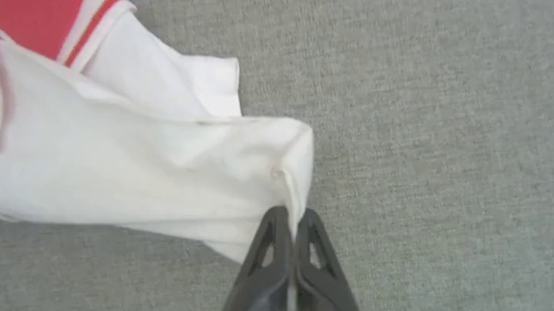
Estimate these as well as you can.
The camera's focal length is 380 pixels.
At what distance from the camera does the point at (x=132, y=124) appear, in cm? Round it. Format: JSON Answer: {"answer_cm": 13}
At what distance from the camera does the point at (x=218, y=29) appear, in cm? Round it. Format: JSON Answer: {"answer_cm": 15}
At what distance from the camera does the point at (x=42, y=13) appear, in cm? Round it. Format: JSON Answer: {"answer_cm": 15}
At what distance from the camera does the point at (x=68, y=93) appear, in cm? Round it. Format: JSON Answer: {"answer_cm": 13}
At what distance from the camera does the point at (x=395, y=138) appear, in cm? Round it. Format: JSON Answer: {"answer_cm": 14}
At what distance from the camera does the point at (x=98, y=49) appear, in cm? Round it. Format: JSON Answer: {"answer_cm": 14}
